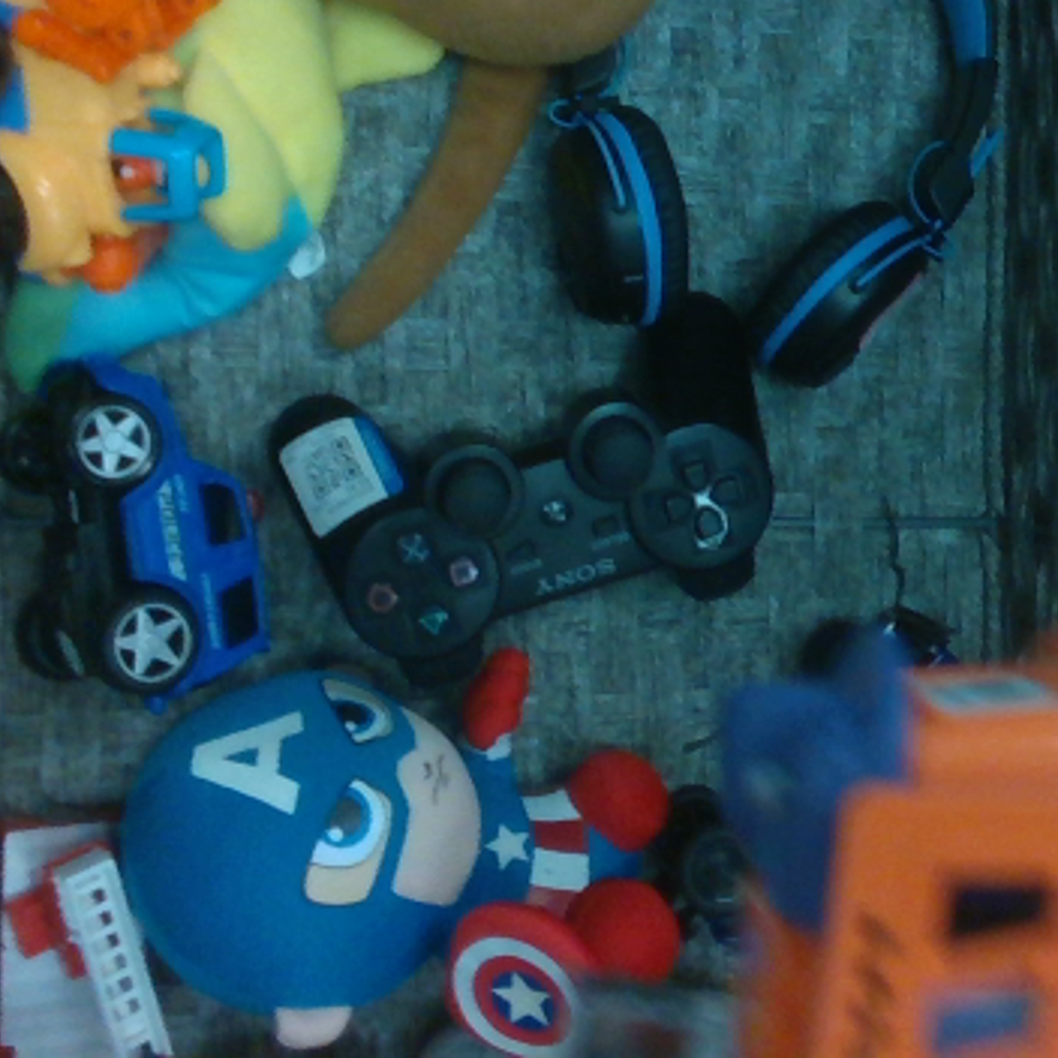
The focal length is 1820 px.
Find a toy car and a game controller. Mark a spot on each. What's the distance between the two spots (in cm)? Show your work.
Toy car: at (151, 605), depth ≈ 23.9 cm
Game controller: at (656, 485), depth ≈ 26.0 cm
Difference in the image plane ≈ 6.6 cm
Depth difference = 26.0 − 23.9 = 2.1 cm
Distance = √(difference in the image plane² + depth difference²) = √(6.6² + 2.1²) = 6.9 cm
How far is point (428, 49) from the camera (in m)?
0.261
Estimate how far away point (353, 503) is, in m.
0.250
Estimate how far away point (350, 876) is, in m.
0.234
